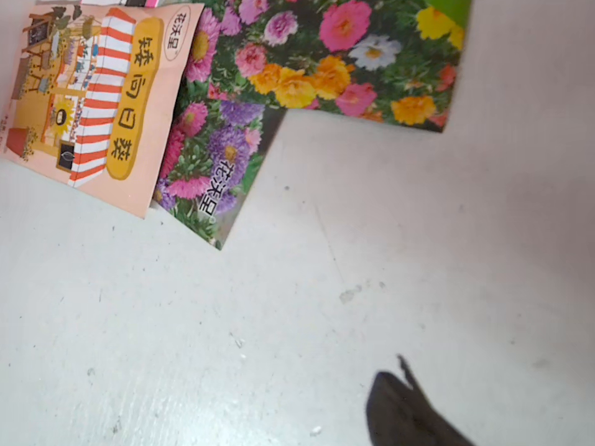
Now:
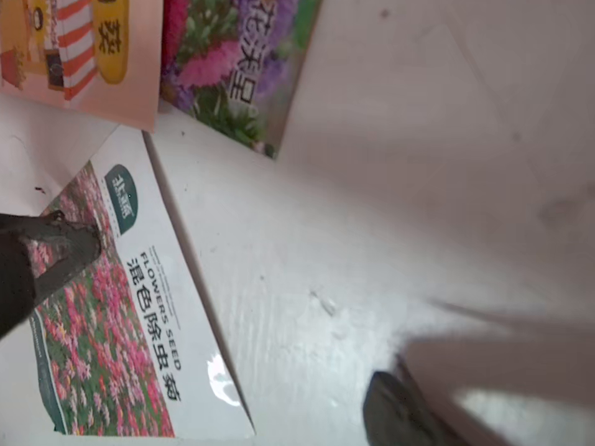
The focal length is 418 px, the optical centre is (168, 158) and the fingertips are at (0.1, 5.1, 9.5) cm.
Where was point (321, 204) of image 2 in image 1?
[243, 280]
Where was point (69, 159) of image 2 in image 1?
[60, 222]
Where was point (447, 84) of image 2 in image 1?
[309, 229]
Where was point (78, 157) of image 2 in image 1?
[70, 223]
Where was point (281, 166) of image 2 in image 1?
[223, 255]
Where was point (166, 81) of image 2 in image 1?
[158, 188]
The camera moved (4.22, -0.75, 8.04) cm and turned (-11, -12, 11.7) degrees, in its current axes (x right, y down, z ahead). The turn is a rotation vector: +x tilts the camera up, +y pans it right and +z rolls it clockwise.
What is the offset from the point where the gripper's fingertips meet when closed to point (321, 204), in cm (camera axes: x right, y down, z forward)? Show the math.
Match in image 1: (243, 280)
Lens distortion: small, but non-square pixels can throw off triangulation
Estimated depth ≈ 10.9 cm
Right of the camera = (x − centre x) × depth / focal length = (321 − 168) × 10.9 / 418 = 4.0 cm
Down from the camera = (y − centre y) × depth / focal length = (204 − 158) × 10.9 / 418 = 1.2 cm
From the fingertips = (right, down, depth) − fingertips = (4.0, 1.2, 10.9) − (0.1, 5.1, 9.5) = (3.9, -3.9, 1.4) cm
Would the fingertips close on that exact spot? no
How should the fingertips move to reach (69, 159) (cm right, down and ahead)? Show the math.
Match in image 1: (60, 222)
Lens distortion: small
With the camera's turn undone = (60, 222) rotated by (11, 12, -11.7) degrees = (157, 152)
Shift in x = 157 − 69 = 88 px
Pixels from centre = 157 − 168 = -11 px
Depth = (focal length × move right − pixels from centre × move ahead) / shift = (418 × 4.22 − (-11) × 8.04) / 88 = (1763.96 − (-88.44)) / 88 = 1852.4 / 88 = 21.1 cm
Right of the camera = (x − centre x) × depth / focal length = (69 − 168) × 21.1 / 418 = -5.0 cm
Down from the camera = (y − centre y) × depth / focal length = (159 − 158) × 21.1 / 418 = 0.1 cm
From the fingertips = (right, down, depth) − fingertips = (-5.0, 0.1, 21.1) − (0.1, 5.1, 9.5) = (-5.1, -5.0, 11.6) cm
Would the fingertips close on that exact spot? no
